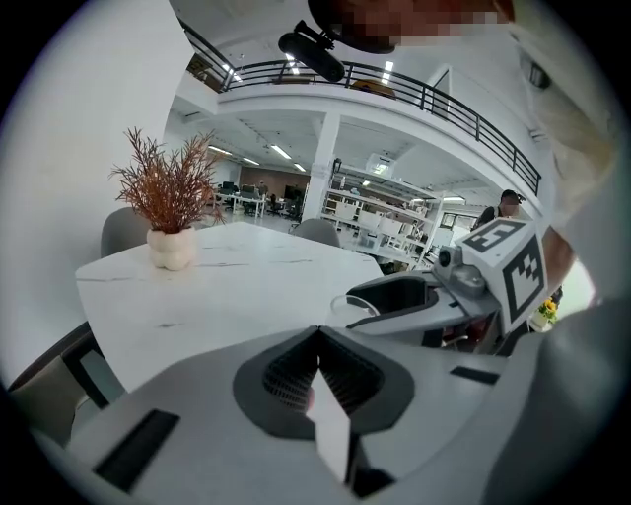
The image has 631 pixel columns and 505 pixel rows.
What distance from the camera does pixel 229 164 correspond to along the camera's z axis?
4.459 meters

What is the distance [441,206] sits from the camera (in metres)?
1.975

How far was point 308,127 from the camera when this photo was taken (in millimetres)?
2750

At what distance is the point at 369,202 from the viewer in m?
2.211

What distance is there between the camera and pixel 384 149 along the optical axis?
285.3cm

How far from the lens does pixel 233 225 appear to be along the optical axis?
24.90 inches

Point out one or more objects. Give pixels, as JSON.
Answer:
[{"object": "reddish dry plant", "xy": [169, 186]}, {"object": "small white pot", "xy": [174, 249]}]

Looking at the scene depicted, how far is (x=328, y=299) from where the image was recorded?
30.1 cm

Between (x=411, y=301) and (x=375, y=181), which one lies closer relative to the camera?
(x=411, y=301)

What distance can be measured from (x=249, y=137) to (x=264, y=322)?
515.2cm

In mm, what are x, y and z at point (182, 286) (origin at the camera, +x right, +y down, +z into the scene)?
(-234, 59, 206)

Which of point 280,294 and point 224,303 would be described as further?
point 280,294

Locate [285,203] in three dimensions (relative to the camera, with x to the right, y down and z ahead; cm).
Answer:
(-106.8, -168.4, 490.0)

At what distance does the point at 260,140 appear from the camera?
3621 mm

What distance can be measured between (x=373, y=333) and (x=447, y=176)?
4.603 m

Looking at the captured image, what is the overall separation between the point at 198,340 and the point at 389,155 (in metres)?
4.284

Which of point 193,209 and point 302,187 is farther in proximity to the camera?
point 302,187

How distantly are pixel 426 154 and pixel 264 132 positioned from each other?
12.995 feet
